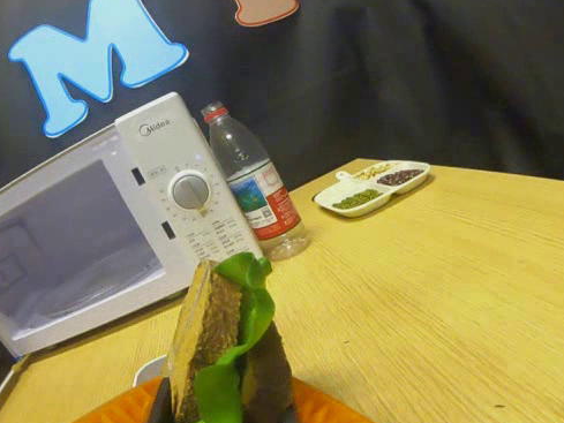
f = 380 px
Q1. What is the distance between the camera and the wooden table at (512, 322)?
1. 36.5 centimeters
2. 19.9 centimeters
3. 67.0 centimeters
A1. 2. 19.9 centimeters

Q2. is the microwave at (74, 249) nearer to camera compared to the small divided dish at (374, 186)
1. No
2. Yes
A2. 2. Yes

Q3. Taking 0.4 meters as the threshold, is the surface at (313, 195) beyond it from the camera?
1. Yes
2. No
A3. 1. Yes

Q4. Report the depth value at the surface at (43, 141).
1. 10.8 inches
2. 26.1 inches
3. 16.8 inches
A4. 2. 26.1 inches

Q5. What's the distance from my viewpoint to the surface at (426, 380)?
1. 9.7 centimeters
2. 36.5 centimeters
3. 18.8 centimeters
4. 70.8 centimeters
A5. 3. 18.8 centimeters

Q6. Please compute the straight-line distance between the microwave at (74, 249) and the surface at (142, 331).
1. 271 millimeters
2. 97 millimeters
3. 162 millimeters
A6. 3. 162 millimeters

